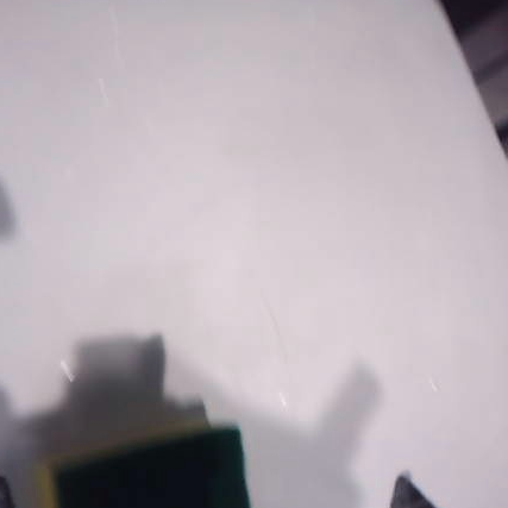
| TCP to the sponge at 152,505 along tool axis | 5 centimetres |
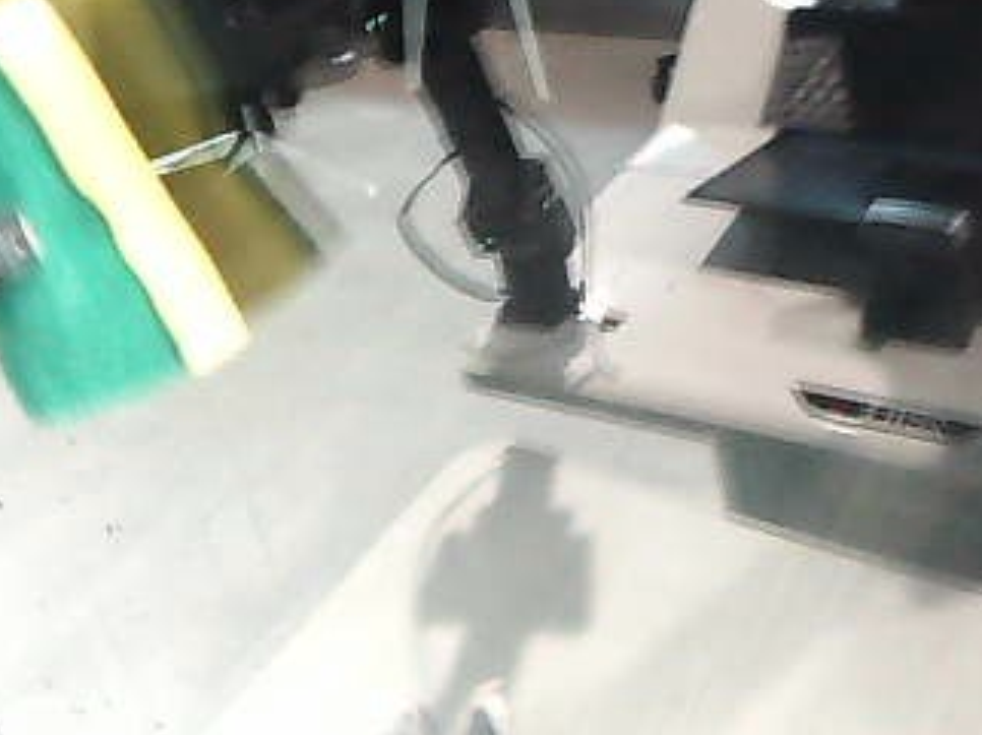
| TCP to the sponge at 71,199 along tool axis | 24 centimetres |
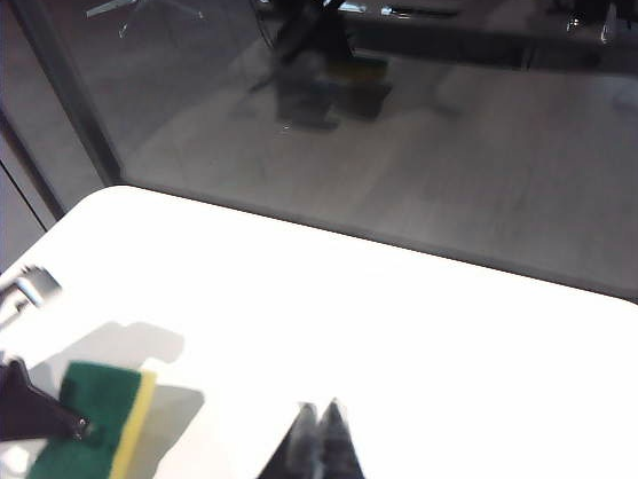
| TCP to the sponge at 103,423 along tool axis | 20 centimetres |
